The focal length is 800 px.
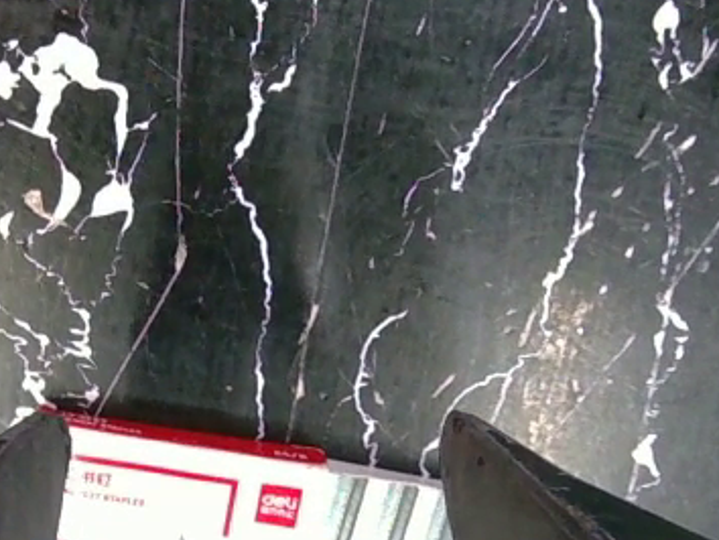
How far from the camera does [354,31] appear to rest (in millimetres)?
180

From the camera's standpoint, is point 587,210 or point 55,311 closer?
point 55,311

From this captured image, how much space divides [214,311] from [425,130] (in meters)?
0.063

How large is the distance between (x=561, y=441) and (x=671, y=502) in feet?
0.119

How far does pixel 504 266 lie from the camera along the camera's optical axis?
19.5cm

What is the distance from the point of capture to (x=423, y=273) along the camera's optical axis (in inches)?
7.52

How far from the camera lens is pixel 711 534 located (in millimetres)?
217

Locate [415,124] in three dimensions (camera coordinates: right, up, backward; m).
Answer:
(0.012, 0.032, -0.186)

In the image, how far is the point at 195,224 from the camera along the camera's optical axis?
17.9cm

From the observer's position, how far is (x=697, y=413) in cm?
21.0

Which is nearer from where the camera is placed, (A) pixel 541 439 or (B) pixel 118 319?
(B) pixel 118 319

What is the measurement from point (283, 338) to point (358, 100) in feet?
0.186

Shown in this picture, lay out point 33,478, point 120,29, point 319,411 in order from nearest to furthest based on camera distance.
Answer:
point 33,478, point 120,29, point 319,411

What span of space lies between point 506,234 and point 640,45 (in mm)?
52

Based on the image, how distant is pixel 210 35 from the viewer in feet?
0.570

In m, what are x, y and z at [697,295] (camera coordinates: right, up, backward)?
(0.082, -0.007, -0.205)

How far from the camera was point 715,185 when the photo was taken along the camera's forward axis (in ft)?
0.662

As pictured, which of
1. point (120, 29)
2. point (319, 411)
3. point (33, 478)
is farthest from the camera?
point (319, 411)

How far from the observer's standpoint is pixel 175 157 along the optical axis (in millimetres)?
176

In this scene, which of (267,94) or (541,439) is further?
(541,439)

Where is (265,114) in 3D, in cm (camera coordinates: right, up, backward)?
(-2.1, 3.4, -17.9)

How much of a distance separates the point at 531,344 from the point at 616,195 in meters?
0.040

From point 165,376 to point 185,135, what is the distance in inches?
2.19
